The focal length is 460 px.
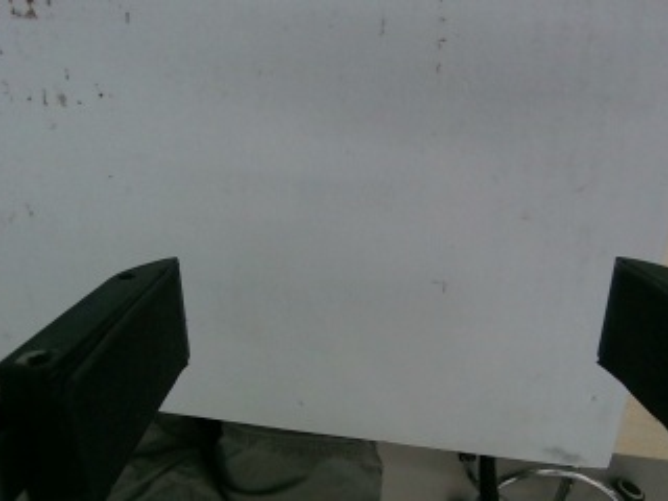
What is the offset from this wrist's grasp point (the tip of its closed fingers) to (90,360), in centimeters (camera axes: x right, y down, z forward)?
(-4.7, 0.9, -4.7)

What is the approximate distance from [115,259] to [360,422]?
0.168 meters

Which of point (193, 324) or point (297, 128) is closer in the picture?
point (297, 128)

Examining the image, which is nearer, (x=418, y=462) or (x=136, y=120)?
(x=136, y=120)

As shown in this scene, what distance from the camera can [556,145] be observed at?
8.07 inches

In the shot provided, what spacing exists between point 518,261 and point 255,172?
140 millimetres

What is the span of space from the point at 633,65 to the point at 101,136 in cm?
25.9

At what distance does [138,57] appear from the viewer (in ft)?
0.749

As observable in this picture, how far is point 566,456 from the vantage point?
24.6 centimetres

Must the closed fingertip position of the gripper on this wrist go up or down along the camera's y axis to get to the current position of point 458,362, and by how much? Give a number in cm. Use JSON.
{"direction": "down", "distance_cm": 5.4}

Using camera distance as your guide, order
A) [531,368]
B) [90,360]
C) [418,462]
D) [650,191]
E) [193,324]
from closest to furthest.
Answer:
1. [90,360]
2. [650,191]
3. [531,368]
4. [193,324]
5. [418,462]

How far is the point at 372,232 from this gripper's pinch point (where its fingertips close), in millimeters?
120

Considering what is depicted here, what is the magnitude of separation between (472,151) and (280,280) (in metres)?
0.119

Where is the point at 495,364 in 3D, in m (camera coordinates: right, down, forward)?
(0.086, 0.061, 0.238)

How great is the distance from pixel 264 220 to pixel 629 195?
0.582ft

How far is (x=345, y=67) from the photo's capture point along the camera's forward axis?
0.697 feet

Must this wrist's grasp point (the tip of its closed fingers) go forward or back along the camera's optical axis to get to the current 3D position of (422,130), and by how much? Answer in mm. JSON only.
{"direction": "forward", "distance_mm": 101}

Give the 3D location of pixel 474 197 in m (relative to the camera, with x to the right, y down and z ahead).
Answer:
(0.068, -0.026, 0.217)

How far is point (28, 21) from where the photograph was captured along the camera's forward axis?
0.767 feet

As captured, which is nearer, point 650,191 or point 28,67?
point 650,191

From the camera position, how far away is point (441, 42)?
0.202 m

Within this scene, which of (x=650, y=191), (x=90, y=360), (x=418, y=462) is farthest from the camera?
(x=418, y=462)

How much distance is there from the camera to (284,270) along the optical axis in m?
0.244

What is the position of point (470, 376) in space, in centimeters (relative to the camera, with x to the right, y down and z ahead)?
(7.4, 6.8, 24.3)

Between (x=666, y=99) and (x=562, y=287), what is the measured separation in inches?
3.75

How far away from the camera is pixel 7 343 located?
290 mm

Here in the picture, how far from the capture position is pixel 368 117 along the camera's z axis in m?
0.216
